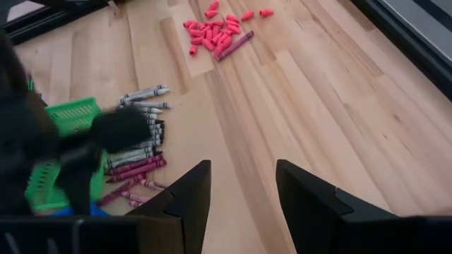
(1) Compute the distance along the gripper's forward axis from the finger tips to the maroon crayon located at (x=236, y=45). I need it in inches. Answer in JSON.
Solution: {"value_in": 12}
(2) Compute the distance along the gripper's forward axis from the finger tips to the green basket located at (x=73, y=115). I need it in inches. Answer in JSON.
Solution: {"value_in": 10}
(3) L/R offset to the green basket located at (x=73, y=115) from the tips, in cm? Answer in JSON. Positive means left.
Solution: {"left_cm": 25}
